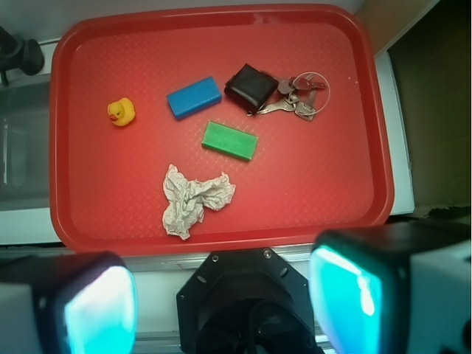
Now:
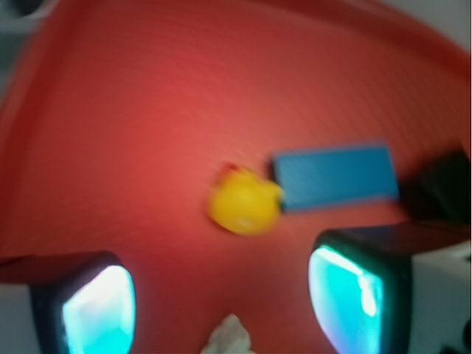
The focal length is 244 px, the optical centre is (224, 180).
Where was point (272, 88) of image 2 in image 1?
[169, 66]
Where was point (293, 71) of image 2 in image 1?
[177, 55]
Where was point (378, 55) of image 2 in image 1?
[218, 33]
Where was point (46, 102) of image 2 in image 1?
[72, 102]
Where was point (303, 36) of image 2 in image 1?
[178, 37]
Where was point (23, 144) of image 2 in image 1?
[68, 122]
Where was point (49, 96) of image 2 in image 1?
[73, 99]
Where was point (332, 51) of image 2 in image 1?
[194, 39]
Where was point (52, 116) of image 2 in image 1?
[77, 107]
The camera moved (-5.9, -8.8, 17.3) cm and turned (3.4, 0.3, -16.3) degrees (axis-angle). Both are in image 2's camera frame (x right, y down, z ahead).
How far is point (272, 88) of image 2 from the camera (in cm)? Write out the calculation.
Same point in image 1: (169, 66)
Lens distortion: small
Corrected for the turn = (169, 66) rotated by (-3.4, -0.3, 16.3) degrees = (200, 72)
Shift in x = 200 − 272 = -72 px
Pixels from centre = 200 − 224 = -24 px
Depth = (focal length × move right − pixels from centre × move ahead) / shift = (244 × (-5.9) − (-24) × 17.3) / (-72) = (-1439.6 − (-415.2)) / (-72) = -1024.4 / (-72) = 14.2 cm
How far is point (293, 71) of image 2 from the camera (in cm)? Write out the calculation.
Same point in image 1: (177, 55)
Lens distortion: small
Corrected for the turn = (177, 55) rotated by (-3.4, -0.3, 16.3) degrees = (211, 65)
Shift in x = 211 − 293 = -82 px
Pixels from centre = 211 − 224 = -13 px
Depth = (focal length × move right − pixels from centre × move ahead) / shift = (244 × (-5.9) − (-13) × 17.3) / (-82) = (-1439.6 − (-224.9)) / (-82) = -1214.7 / (-82) = 14.8 cm
